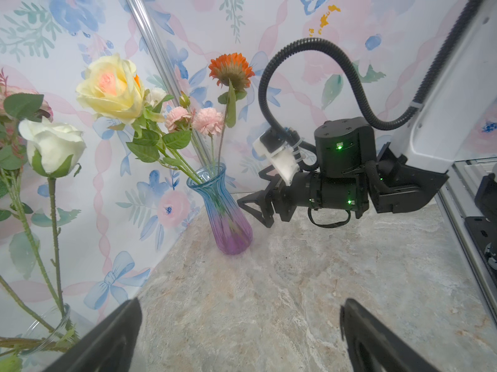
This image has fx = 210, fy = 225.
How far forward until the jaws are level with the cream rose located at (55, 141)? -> approx. 15.6 cm
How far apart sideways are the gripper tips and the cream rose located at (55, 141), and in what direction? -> 18.9 cm left
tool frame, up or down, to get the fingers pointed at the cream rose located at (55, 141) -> up
